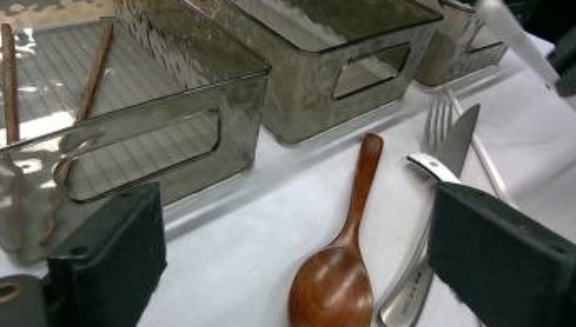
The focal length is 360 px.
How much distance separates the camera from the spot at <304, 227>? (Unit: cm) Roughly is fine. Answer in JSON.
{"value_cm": 22}
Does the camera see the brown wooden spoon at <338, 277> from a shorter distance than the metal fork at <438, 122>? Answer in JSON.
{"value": true}
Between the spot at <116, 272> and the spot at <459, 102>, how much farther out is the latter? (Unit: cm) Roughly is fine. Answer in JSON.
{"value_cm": 29}
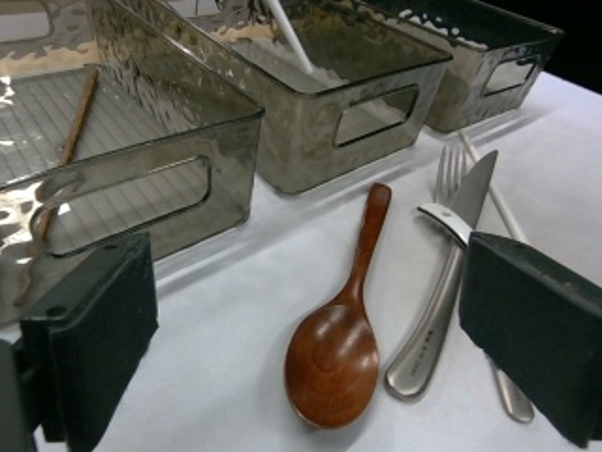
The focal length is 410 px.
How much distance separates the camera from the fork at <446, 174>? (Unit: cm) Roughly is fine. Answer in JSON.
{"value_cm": 33}
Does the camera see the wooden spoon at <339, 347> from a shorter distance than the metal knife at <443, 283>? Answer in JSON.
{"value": true}
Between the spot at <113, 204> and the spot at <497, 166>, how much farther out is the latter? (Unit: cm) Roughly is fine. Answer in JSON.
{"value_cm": 11}
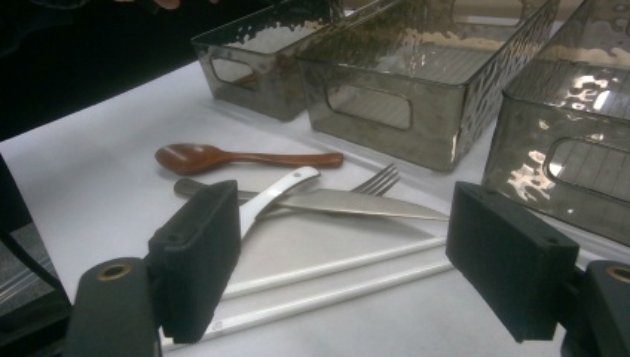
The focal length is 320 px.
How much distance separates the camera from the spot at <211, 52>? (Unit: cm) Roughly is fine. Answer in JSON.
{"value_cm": 37}
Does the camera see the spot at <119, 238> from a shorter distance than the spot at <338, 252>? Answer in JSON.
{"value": false}
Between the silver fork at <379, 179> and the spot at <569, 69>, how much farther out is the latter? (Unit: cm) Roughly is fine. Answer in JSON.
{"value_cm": 10}
